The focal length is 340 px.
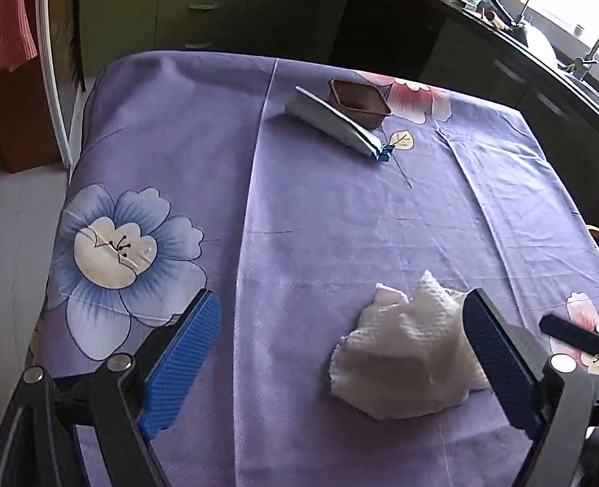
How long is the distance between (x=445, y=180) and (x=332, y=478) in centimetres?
31.8

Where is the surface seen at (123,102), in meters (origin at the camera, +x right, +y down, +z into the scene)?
(-0.192, -0.141, 0.301)

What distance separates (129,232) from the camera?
0.762 ft

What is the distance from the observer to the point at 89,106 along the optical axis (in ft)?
1.01

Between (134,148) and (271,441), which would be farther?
(134,148)

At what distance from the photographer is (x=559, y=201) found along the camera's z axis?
0.39 metres

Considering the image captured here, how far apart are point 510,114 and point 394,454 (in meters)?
0.57

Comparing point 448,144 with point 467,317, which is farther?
point 448,144

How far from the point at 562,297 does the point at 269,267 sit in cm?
30.8

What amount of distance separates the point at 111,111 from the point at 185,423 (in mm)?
296

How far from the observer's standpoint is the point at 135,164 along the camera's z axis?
0.885 ft

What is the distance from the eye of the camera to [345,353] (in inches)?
8.24

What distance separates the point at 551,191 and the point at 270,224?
0.42 m

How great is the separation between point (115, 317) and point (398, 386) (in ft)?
0.61

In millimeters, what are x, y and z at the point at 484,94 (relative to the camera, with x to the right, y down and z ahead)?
(587, -471, 888)

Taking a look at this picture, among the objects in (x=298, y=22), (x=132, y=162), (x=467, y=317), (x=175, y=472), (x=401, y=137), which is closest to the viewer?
(x=467, y=317)

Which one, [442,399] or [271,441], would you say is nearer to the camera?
[271,441]

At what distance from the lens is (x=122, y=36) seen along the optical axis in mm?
1256

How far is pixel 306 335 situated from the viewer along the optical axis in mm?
218

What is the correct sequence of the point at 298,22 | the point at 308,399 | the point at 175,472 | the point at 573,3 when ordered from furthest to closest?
1. the point at 298,22
2. the point at 573,3
3. the point at 308,399
4. the point at 175,472

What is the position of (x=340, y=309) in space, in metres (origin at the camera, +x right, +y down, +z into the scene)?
(0.028, 0.047, 0.235)

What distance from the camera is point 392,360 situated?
20.1cm

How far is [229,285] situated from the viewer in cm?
22.8
